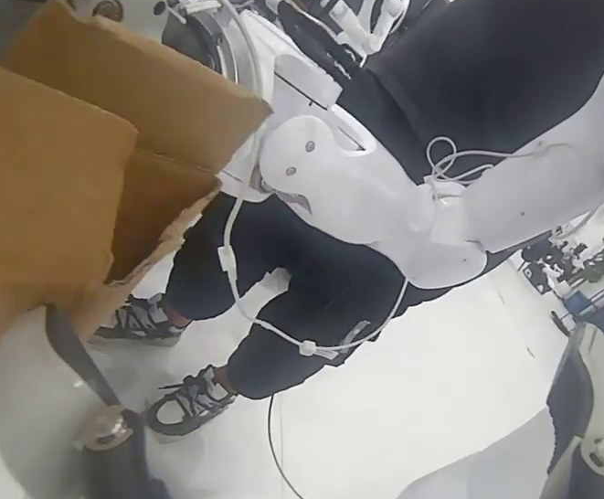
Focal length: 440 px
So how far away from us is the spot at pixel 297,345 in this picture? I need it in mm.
923 mm or so.
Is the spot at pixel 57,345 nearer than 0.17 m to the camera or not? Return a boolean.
true
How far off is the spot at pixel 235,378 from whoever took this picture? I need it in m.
Looks like 1.109 m.
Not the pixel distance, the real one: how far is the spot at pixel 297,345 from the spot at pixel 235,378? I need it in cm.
27.5 cm
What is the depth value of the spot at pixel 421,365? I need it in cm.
The spot at pixel 421,365 sits about 249.4 cm away.
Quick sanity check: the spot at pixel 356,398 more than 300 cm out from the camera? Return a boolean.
false
